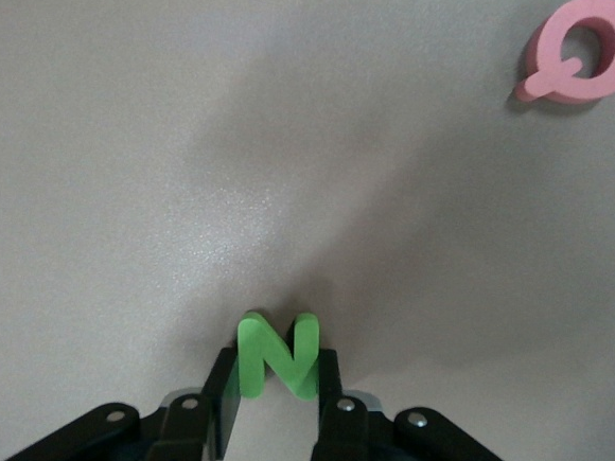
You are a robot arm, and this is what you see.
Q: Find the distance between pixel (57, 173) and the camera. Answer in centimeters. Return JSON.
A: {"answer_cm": 15.3}
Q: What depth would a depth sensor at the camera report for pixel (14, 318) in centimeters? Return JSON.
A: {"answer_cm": 16.2}
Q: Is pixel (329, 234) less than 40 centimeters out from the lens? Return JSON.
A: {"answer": true}
